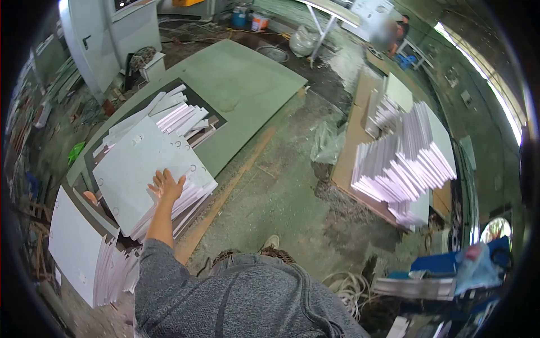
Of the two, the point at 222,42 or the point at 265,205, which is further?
the point at 222,42

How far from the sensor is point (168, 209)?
0.390 m

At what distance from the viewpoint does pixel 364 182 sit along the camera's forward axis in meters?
1.171

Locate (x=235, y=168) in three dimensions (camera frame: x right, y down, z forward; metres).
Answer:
(-0.255, 0.016, 1.301)

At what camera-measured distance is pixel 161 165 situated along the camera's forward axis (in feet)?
1.757

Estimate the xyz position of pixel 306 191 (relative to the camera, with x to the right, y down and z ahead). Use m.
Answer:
(0.295, 0.196, 1.358)

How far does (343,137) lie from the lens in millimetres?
1444

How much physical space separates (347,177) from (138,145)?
4.483 ft

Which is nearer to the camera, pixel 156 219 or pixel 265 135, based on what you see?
pixel 156 219

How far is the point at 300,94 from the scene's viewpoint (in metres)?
1.690

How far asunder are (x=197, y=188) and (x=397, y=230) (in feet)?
6.067

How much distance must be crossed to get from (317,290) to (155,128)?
79.0cm

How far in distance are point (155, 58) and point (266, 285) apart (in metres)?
1.935

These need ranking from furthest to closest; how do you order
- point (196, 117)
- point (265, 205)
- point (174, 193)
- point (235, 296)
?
point (265, 205)
point (196, 117)
point (174, 193)
point (235, 296)

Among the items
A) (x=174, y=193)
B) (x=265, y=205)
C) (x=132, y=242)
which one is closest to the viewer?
(x=174, y=193)

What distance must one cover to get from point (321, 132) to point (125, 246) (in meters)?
1.721

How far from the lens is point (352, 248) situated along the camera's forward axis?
3.855 ft

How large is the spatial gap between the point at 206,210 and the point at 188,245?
0.288 meters

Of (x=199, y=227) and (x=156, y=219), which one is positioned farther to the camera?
(x=199, y=227)

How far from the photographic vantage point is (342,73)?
2144mm

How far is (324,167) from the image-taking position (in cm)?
149.1

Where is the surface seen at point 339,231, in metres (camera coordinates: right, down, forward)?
(0.570, 0.528, 1.258)

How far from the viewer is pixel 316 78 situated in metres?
1.985
